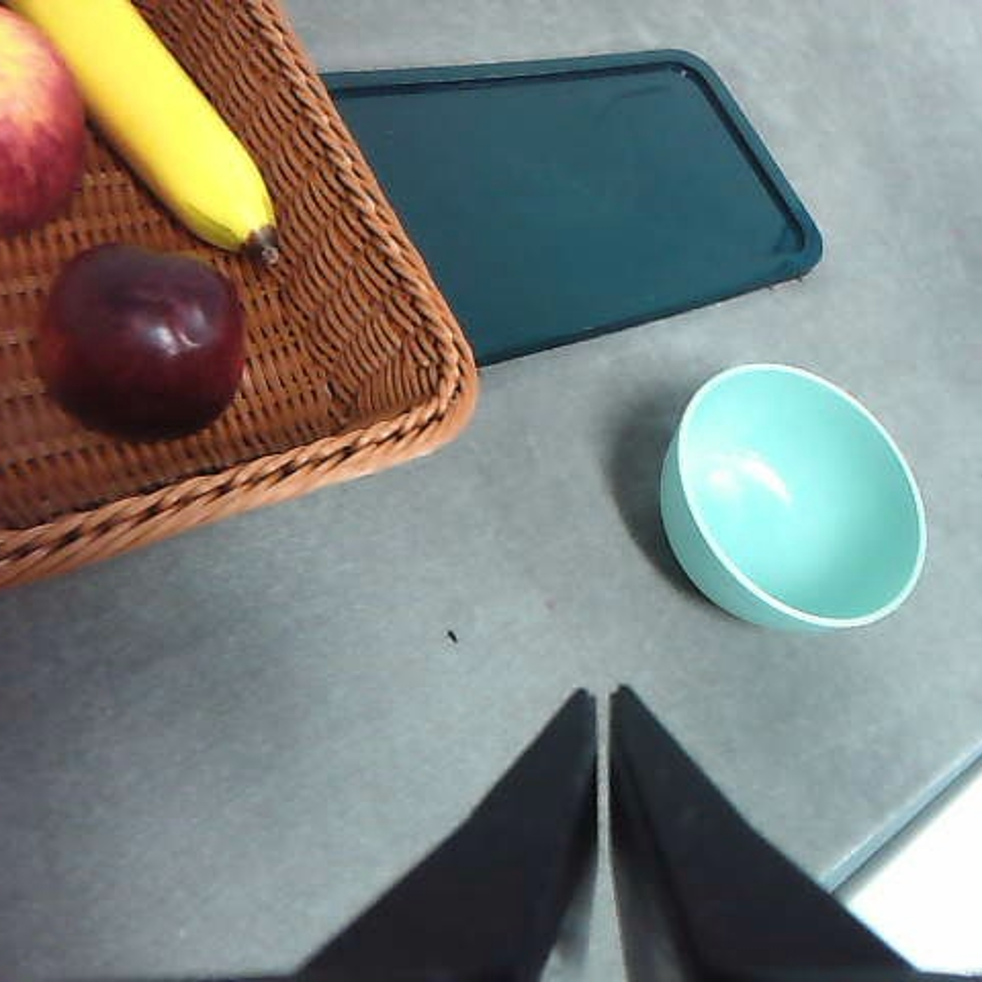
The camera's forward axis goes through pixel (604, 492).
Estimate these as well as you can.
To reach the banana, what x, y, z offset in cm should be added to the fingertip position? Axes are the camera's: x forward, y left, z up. [21.8, 16.5, 16.5]
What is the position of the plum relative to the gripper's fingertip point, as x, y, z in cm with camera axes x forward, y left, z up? [15.6, 14.0, 7.6]
